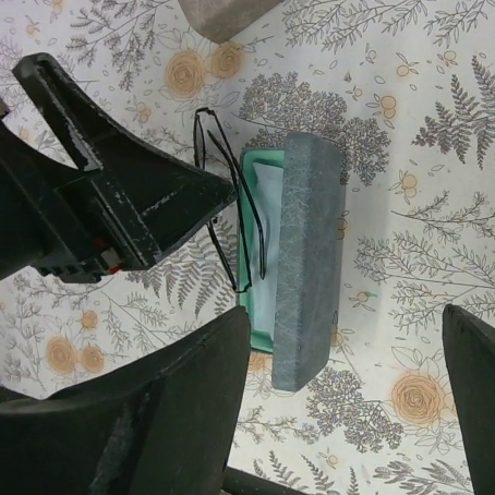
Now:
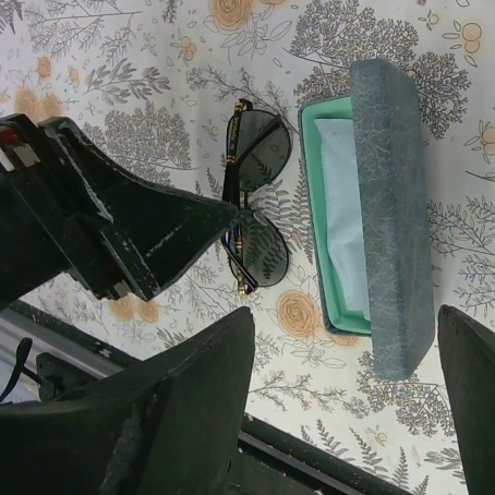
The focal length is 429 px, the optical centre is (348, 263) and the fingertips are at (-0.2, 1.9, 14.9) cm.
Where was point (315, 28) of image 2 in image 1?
[260, 98]
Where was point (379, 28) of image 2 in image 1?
[315, 99]
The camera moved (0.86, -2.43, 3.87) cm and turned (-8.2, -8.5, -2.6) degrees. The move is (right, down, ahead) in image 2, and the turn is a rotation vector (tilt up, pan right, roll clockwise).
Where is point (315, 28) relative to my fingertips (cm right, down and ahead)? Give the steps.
Same point in image 1: (260, 98)
Lens distortion: small
With the camera's turn undone = (260, 98) rotated by (8.2, 8.5, 2.6) degrees = (330, 24)
Parallax in x = 330 − 315 = 15 px
Pixels from centre = 330 − 348 = -18 px
Depth = (focal length × move right − pixels from centre × move ahead) / parallax = (429 × 0.86 − (-18) × 3.87) / 15 = (368.94 − (-69.66)) / 15 = 438.6 / 15 = 29.2 cm
Right of the camera ≈ -2.3 cm
Down from the camera ≈ -16.1 cm
From the fingertips = (right, down, depth) − fingertips = (-2.3, -16.1, 29.2) − (-0.2, 1.9, 14.9) = (-2.1, -18.0, 14.3) cm
If I closed now, would that point be between the fingertips? no
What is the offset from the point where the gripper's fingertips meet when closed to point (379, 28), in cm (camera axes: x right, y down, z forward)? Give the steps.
Same point in image 1: (315, 99)
Lens distortion: small
With the camera's turn undone = (315, 99) rotated by (8.2, 8.5, 2.6) degrees = (388, 24)
Parallax in x = 388 − 379 = 9 px, too small to triangulate
Estimated depth ≈ 26.7 cm
Right of the camera = (x − centre x) × depth / focal length = (379 − 348) × 26.7 / 429 = 1.9 cm
Down from the camera = (y − centre y) × depth / focal length = (28 − 263) × 26.7 / 429 = -14.6 cm
From the fingertips = (right, down, depth) − fingertips = (1.9, -14.6, 26.7) − (-0.2, 1.9, 14.9) = (2.1, -16.5, 11.8) cm
If I closed now, would that point be between the fingertips? no
